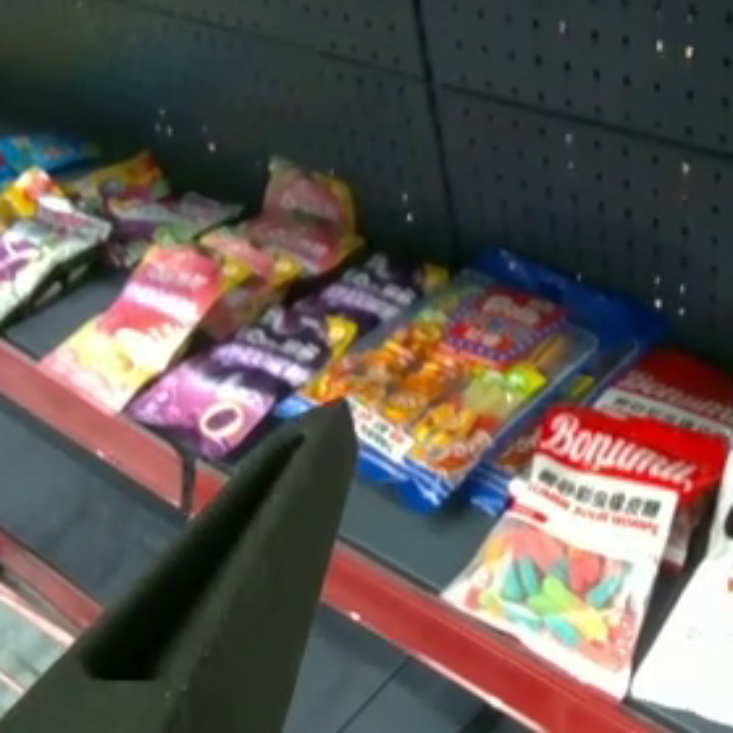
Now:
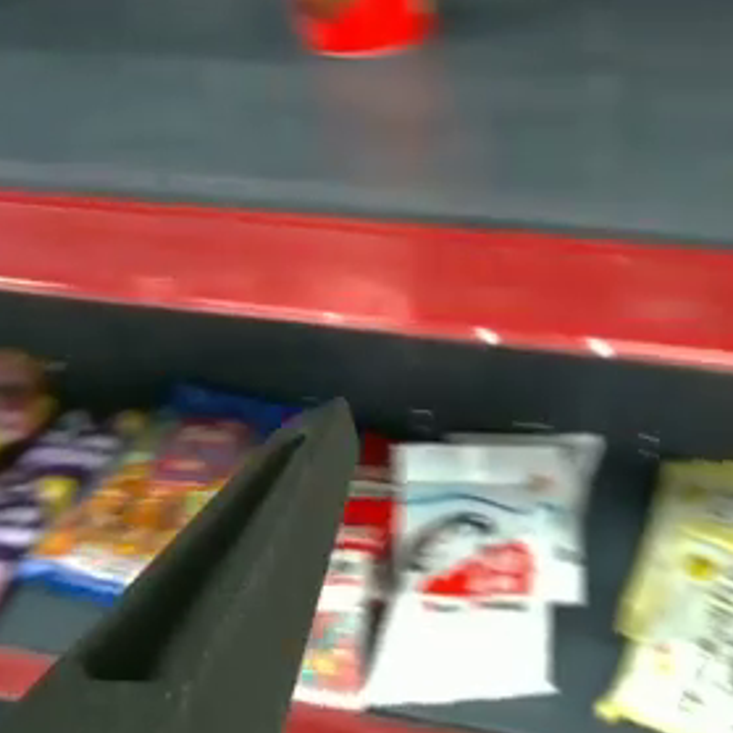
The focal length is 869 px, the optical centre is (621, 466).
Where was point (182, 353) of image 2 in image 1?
[509, 213]
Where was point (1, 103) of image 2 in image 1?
out of view
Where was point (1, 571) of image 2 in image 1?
[264, 403]
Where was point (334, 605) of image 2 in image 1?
[621, 552]
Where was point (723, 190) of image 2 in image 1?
out of view
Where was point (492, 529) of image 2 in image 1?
out of view
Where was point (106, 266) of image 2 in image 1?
out of view
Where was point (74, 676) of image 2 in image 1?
on the gripper
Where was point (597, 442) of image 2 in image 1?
out of view
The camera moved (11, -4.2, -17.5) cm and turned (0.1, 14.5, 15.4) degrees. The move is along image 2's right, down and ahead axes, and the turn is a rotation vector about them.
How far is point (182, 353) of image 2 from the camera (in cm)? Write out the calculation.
Match in image 1: (509, 213)
Lens distortion: small
Without the rotation = (509, 213) rotated by (-0.1, -14.5, -15.4) degrees = (205, 268)
Shift in y = 268 - 353 = -85 px
Pixels from centre = 268 - 466 = -198 px
Depth = (focal length × move down - pixels from centre × move ahead) / shift = (869 × (-4.2) - (-198) × (-17.5)) / (-85) = (-3649.8 - 3465) / (-85) = -7114.8 / (-85) = 83.7 cm
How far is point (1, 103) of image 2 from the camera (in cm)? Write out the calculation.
Match in image 1: out of view, so can't triangulate
Depth ≈ 41.9 cm
